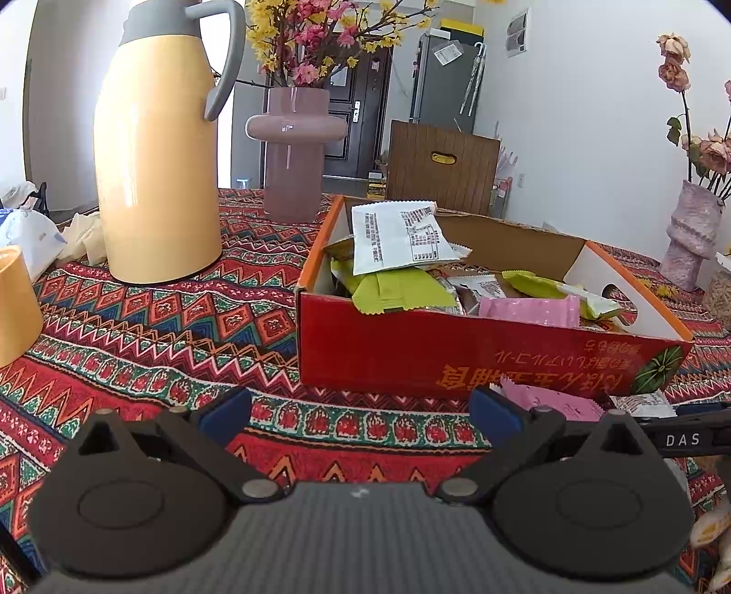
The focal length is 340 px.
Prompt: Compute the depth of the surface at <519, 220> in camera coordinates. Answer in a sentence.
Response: From where the picture was taken, the surface at <519, 220> is about 176.1 centimetres away.

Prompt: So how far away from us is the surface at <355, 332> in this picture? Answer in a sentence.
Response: The camera sees the surface at <355, 332> at a depth of 18.6 centimetres.

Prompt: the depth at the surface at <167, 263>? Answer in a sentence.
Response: The z-distance from the camera to the surface at <167, 263> is 29.6 centimetres.

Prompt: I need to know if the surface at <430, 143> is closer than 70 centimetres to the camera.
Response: No.

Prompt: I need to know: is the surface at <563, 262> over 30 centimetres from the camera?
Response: Yes.

